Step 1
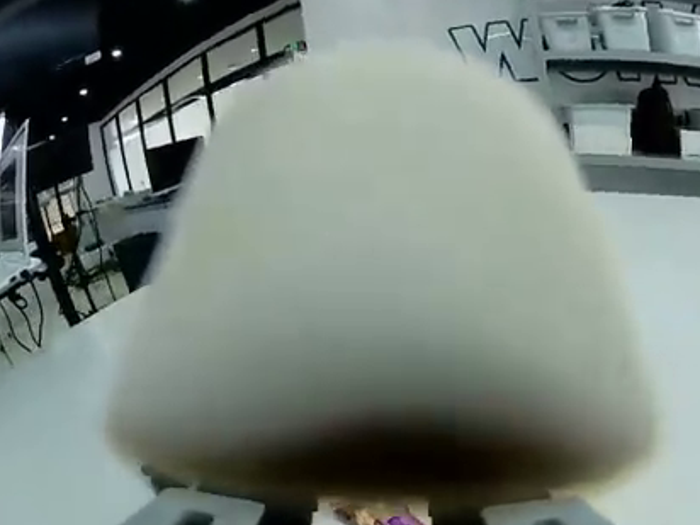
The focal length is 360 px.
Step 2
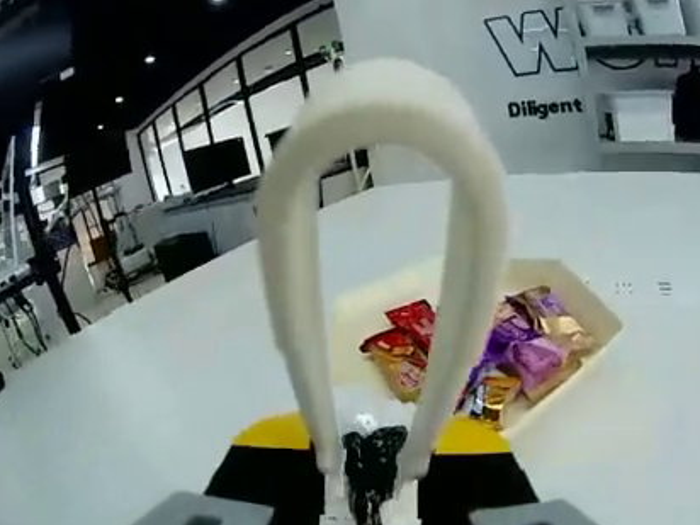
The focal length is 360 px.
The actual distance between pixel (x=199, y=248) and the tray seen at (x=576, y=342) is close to 2.46 meters.
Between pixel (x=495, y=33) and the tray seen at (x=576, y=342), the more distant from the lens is pixel (x=495, y=33).
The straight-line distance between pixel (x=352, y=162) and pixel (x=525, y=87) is 1.35 meters.
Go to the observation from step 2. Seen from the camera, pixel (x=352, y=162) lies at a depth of 2.53 meters.
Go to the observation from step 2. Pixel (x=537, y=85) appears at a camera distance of 1.92 meters.
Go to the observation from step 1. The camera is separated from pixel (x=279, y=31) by 3.06 meters.
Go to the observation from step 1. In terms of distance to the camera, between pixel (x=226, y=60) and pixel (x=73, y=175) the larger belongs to pixel (x=226, y=60).
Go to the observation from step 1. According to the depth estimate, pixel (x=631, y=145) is 1.42 meters from the camera.
